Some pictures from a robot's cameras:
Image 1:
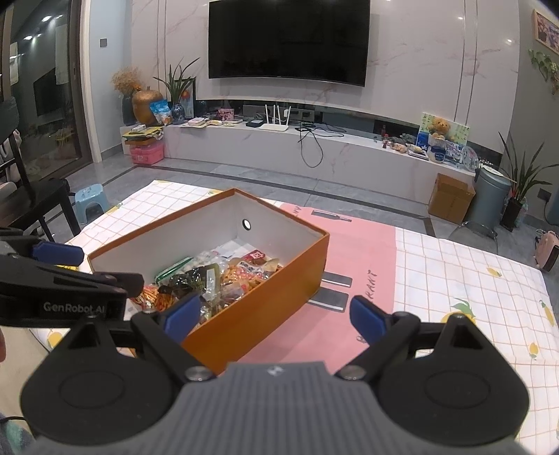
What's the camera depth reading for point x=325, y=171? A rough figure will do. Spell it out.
one hundred seventy-six centimetres

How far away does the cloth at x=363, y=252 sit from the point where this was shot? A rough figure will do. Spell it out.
fifty-two centimetres

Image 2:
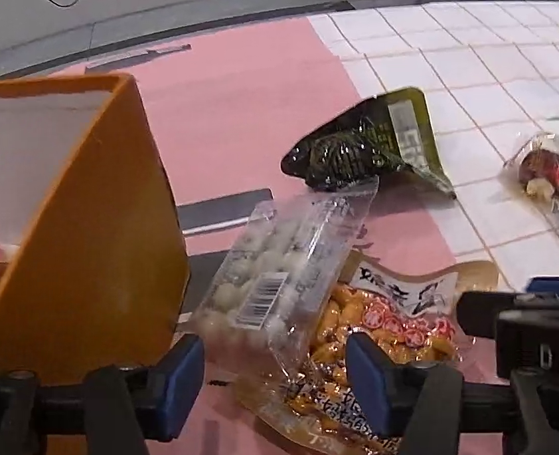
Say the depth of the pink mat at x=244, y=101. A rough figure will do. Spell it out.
thirty-five centimetres

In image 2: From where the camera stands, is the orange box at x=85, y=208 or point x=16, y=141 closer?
the orange box at x=85, y=208

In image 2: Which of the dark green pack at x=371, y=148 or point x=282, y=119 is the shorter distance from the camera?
the dark green pack at x=371, y=148

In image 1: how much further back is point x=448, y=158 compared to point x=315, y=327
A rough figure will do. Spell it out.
one hundred ten centimetres

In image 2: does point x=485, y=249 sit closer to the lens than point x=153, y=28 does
yes

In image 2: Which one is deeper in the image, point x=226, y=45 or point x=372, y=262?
point x=226, y=45

